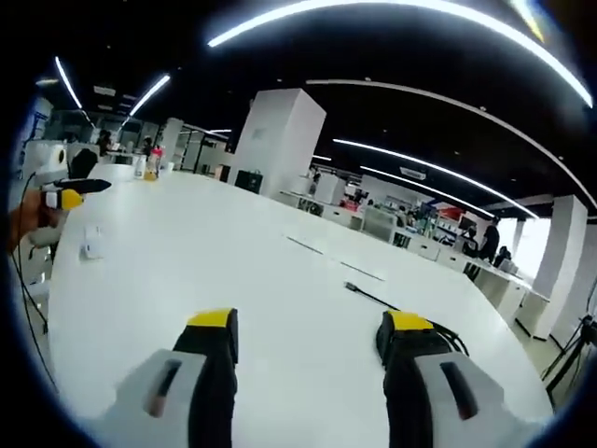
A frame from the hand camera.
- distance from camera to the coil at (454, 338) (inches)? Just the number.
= 8.7
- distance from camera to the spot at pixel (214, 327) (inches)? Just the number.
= 3.2
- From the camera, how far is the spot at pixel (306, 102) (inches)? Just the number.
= 118.3
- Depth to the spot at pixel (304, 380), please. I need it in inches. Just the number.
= 5.6
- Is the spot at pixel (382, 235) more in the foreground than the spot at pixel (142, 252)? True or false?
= false
